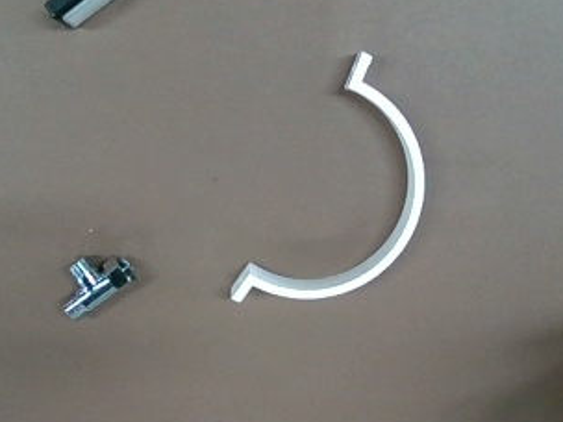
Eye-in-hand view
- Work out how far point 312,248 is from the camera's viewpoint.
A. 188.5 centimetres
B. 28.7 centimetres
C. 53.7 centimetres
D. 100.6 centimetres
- C
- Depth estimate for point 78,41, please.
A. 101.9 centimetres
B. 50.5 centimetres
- B
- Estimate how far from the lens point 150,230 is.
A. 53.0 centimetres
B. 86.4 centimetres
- A
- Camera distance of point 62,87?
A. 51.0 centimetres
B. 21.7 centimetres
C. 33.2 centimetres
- A
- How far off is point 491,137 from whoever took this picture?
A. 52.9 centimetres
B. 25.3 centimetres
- A
